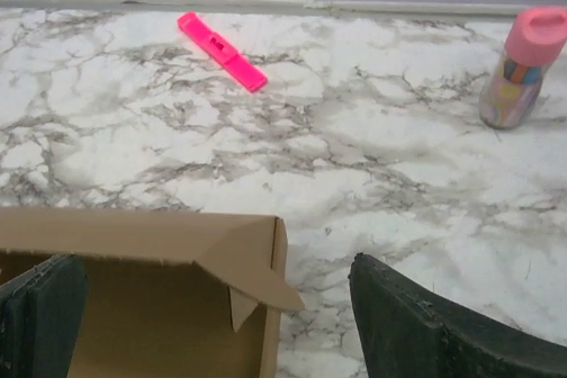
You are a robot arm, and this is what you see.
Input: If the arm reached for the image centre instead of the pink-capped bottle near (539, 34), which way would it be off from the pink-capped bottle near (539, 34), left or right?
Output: left
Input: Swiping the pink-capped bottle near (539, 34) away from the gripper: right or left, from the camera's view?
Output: right
